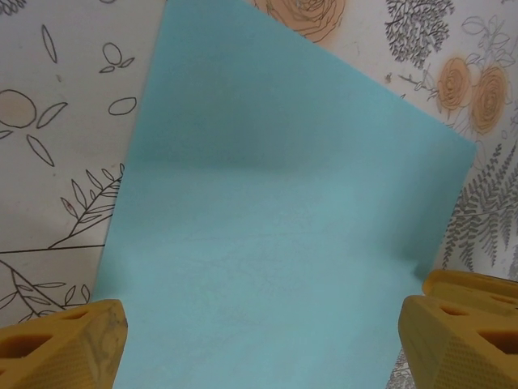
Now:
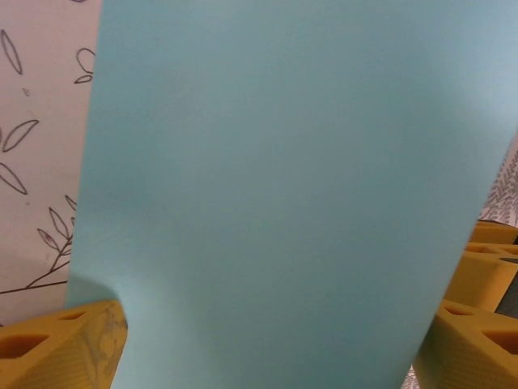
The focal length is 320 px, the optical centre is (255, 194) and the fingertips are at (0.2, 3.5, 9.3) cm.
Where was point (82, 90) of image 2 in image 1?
[106, 79]
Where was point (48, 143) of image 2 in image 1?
[75, 123]
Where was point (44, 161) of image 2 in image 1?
[70, 139]
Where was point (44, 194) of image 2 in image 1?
[69, 167]
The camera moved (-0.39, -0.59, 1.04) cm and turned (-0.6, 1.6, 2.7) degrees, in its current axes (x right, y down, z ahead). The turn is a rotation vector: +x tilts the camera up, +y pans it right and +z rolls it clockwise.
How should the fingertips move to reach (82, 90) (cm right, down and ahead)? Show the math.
In image 1: (106, 79)
Lens distortion: small
With the camera's turn undone = (106, 79) rotated by (0.6, -1.6, -2.7) degrees = (89, 81)
Shift in y = 81 - 90 = -9 px, too small to triangulate
Depth by eye ~ 7.6 cm
Right of the camera = (x - centre x) * depth / focal length = (82 - 255) * 7.6 / 320 = -4.1 cm
Down from the camera = (y - centre y) * depth / focal length = (90 - 194) * 7.6 / 320 = -2.5 cm
Offset = (right, down, depth) - fingertips = (-4.1, -2.5, 7.6) - (0.2, 3.5, 9.3) = (-4.3, -6.0, -1.7) cm
Is that point where the fingertips would close? no
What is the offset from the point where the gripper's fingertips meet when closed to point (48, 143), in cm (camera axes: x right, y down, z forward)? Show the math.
In image 1: (75, 123)
Lens distortion: small
With the camera's turn undone = (75, 123) rotated by (0.6, -1.6, -2.7) degrees = (59, 127)
Shift in y = 127 - 143 = -16 px
Pixels from centre = 127 - 194 = -67 px
Depth = (focal length * move down - pixels from centre * move ahead) / shift = (320 * (-0.59) - (-67) * 1.04) / (-16) = (-188.8 - (-69.68)) / (-16) = -119.12 / (-16) = 7.4 cm
Right of the camera = (x - centre x) * depth / focal length = (48 - 255) * 7.4 / 320 = -4.8 cm
Down from the camera = (y - centre y) * depth / focal length = (143 - 194) * 7.4 / 320 = -1.2 cm
Offset = (right, down, depth) - fingertips = (-4.8, -1.2, 7.4) - (0.2, 3.5, 9.3) = (-5.0, -4.7, -1.9) cm
Is that point where the fingertips would close? no
